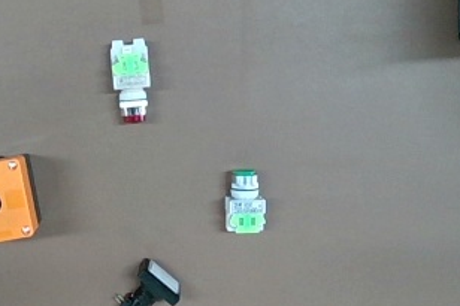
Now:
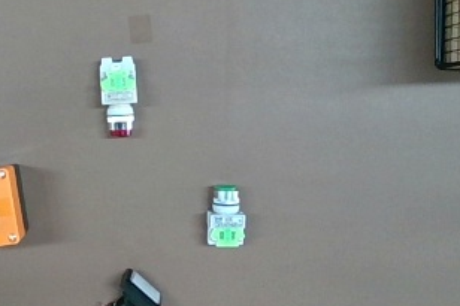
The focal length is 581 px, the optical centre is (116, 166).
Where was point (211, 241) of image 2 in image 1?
[230, 227]
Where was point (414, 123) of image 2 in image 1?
[438, 99]
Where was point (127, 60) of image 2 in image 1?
[139, 42]
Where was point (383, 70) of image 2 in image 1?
[404, 45]
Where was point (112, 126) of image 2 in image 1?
[125, 111]
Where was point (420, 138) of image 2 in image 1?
[445, 115]
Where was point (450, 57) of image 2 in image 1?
out of view
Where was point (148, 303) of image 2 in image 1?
[167, 293]
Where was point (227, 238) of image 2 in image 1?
[247, 224]
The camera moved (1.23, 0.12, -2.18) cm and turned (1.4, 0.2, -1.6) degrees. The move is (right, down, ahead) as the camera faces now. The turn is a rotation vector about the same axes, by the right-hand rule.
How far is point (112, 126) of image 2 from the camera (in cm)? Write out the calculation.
Same point in image 1: (125, 111)
Lens distortion: small
Without the rotation = (125, 111) rotated by (-1.4, -0.2, 1.6) degrees = (124, 126)
Disparity in x = 124 - 112 = 12 px
Pixels from centre = 124 - 116 = 8 px
Depth = (focal length * move right - pixels from centre * move ahead) / disparity = (581 * 1.23 - 8 * (-2.18)) / 12 = (714.63 - (-17.44)) / 12 = 732.07 / 12 = 61.0 cm
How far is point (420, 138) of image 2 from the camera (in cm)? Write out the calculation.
Same point in image 1: (445, 115)
Lens distortion: small
Without the rotation = (445, 115) rotated by (-1.4, -0.2, 1.6) degrees = (443, 138)
Disparity in x = 443 - 420 = 23 px
Pixels from centre = 443 - 116 = 327 px
Depth = (focal length * move right - pixels from centre * move ahead) / disparity = (581 * 1.23 - 327 * (-2.18)) / 23 = (714.63 - (-712.86)) / 23 = 1427.49 / 23 = 62.1 cm
